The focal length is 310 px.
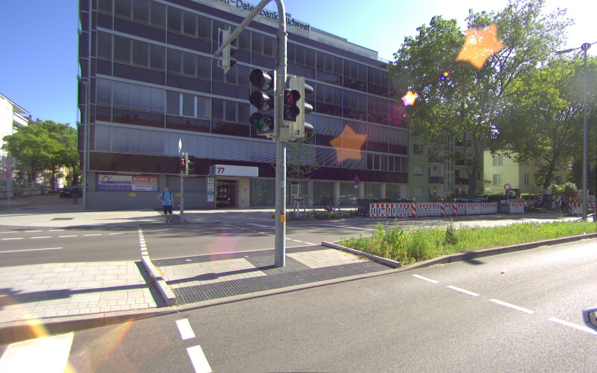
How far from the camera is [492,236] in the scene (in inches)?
339

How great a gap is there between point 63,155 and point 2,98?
48.9 feet

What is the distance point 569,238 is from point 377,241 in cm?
759

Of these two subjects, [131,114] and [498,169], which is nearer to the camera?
[131,114]

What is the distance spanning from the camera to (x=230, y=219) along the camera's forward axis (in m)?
17.2

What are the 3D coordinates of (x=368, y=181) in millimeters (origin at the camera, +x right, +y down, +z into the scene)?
(8109, -906, 36842)

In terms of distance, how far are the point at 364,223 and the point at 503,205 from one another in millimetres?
25697

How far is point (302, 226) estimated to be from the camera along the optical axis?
1316 cm

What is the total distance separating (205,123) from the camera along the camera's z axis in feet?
86.0

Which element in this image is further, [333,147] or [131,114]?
[333,147]

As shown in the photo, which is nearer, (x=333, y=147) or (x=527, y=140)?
(x=333, y=147)

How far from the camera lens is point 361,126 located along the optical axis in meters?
35.2

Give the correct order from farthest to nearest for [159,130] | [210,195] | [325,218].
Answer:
1. [210,195]
2. [159,130]
3. [325,218]

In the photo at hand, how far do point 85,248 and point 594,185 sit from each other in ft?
270

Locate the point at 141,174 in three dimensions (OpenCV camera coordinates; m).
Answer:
(-12.71, -1.06, 24.47)

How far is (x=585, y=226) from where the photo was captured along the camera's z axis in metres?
11.6

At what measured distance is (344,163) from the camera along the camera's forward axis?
111 feet

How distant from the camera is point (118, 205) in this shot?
75.8 ft

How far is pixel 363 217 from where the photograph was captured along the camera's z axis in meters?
20.7

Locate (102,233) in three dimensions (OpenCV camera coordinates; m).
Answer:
(-6.95, 1.52, 10.74)

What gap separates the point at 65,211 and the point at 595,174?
80.9 meters

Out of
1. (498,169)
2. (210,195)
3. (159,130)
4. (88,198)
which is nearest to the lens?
(88,198)

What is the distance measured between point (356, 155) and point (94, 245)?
97.5 feet
